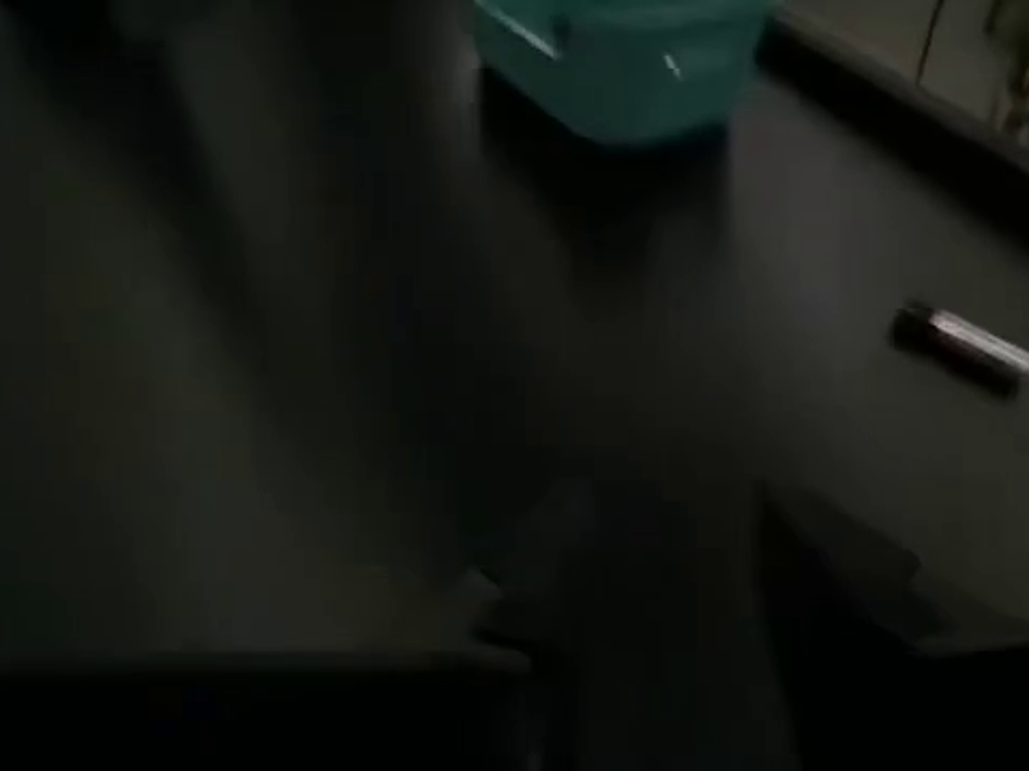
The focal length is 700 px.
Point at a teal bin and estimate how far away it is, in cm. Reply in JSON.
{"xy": [629, 65], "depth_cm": 27.2}
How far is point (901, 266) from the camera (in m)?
0.266
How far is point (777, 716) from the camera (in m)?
0.149
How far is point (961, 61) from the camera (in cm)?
253.3
